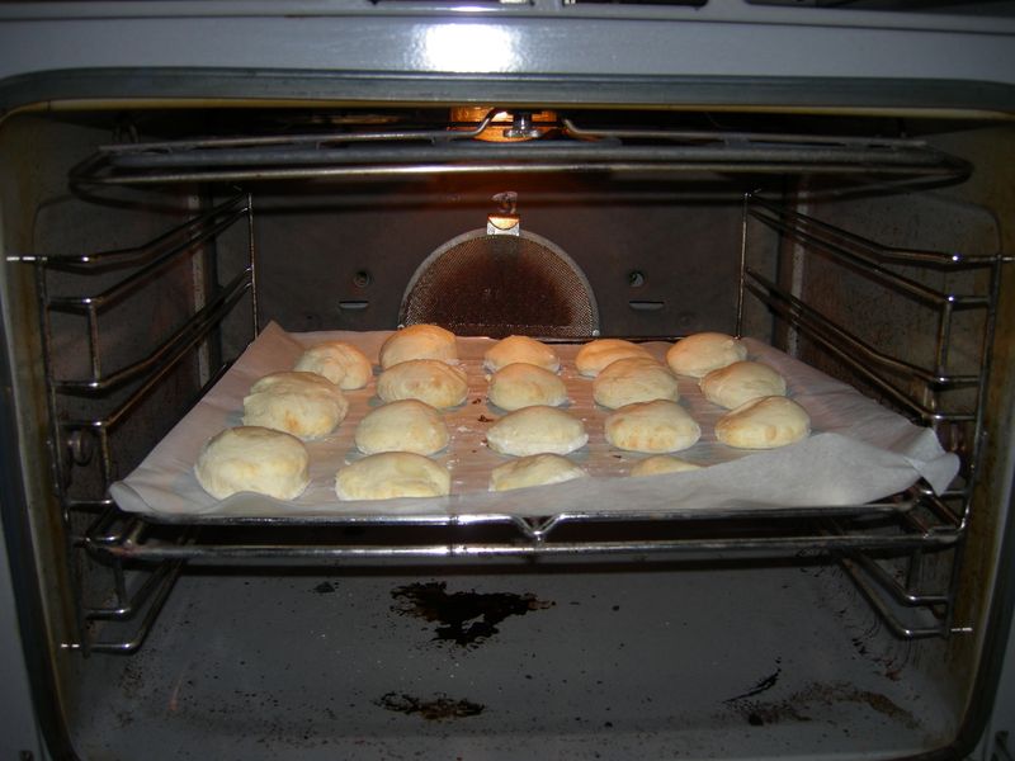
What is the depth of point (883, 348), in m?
0.736
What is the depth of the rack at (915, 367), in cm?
75.3
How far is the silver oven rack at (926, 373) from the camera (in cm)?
75.3
